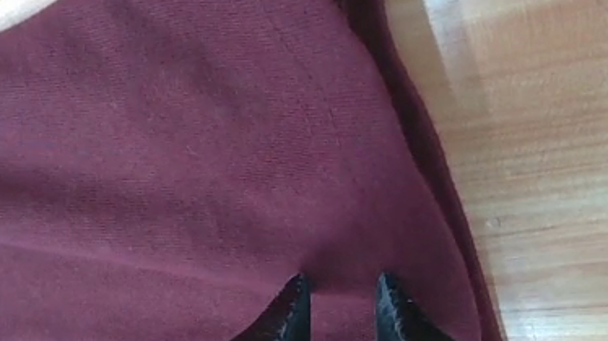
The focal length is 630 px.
The separation between the fingertips and the cloth at pixel x=78, y=146 measures 7.6 cm.
